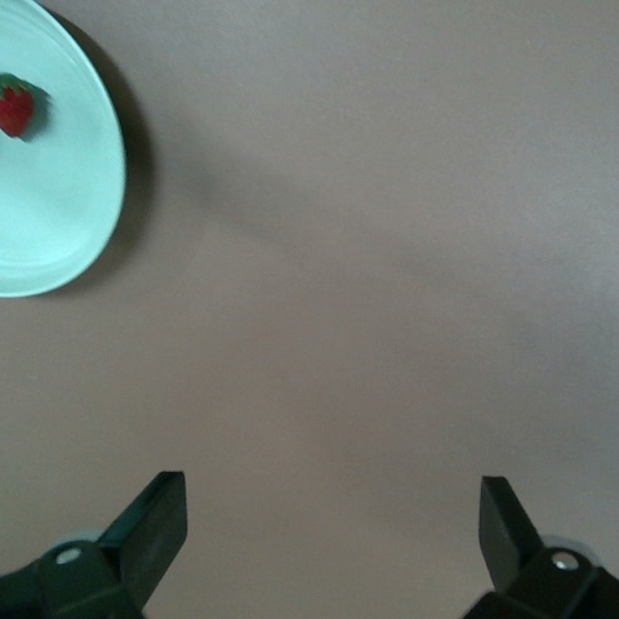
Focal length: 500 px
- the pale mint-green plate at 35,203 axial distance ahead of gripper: 7.4 in
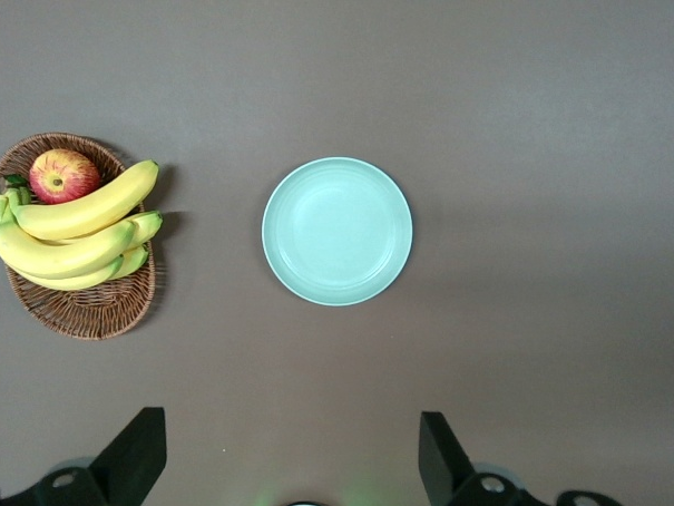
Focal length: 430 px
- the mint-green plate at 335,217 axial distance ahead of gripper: 17.1 in
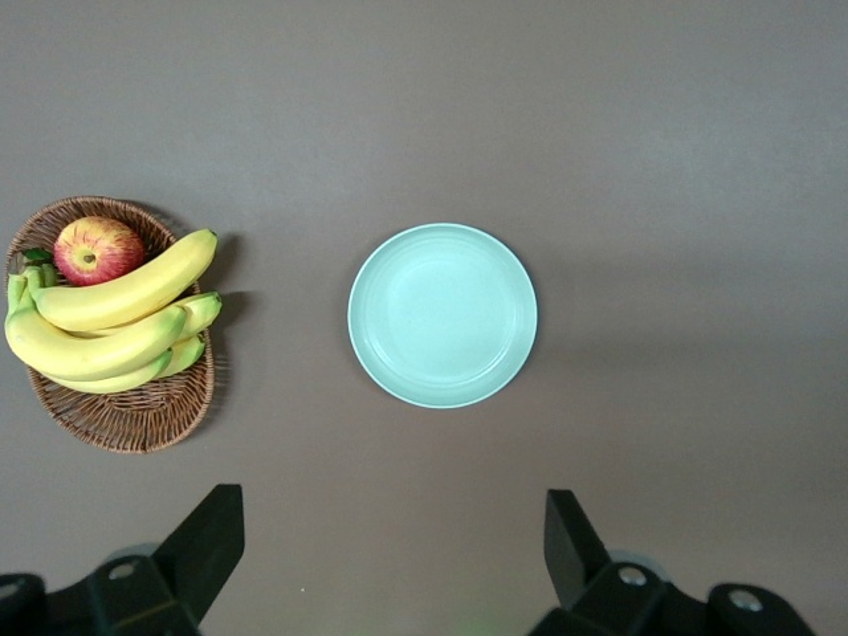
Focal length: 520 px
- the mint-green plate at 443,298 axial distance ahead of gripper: 15.7 in
